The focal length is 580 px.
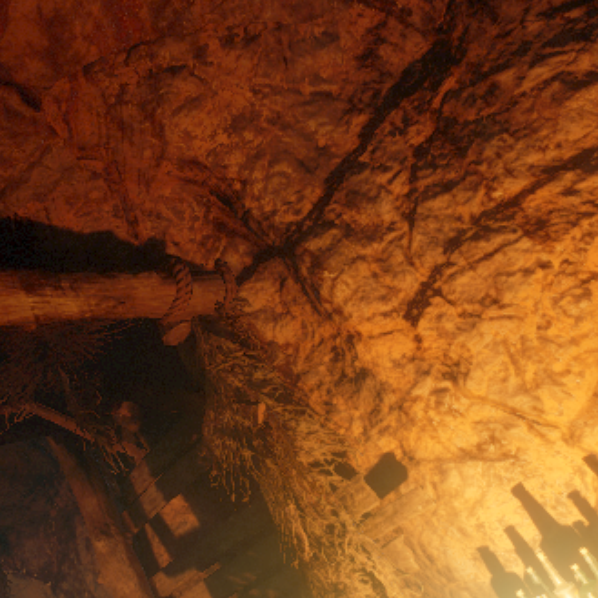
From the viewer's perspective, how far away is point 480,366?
390 centimetres

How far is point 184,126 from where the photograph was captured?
3693mm

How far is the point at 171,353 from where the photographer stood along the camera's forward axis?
5.43m

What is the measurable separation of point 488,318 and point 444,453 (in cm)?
95

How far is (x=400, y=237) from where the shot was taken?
4.04 metres

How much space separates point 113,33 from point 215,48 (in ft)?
2.06

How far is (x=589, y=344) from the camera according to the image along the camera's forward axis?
11.6 feet

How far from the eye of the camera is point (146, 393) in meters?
4.83

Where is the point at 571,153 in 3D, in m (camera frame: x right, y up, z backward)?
(1.50, 0.78, -3.42)

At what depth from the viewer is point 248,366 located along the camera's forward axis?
4290mm

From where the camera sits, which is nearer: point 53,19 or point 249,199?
point 53,19

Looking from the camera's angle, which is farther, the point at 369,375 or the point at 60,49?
the point at 369,375

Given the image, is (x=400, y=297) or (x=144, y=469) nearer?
(x=400, y=297)

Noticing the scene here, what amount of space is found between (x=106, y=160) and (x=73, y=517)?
16.8 ft

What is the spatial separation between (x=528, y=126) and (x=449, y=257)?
871mm

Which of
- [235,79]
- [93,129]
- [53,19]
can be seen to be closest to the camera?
[53,19]

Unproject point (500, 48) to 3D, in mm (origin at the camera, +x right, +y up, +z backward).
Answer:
(1119, 1390, -3502)

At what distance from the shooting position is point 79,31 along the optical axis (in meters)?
3.15

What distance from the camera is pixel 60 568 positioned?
6.97 metres

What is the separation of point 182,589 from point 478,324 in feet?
12.8

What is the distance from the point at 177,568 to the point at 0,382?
2374mm

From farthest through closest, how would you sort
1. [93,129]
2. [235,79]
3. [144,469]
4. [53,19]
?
[144,469]
[235,79]
[93,129]
[53,19]

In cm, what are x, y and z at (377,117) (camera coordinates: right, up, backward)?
(51, 120, -408)
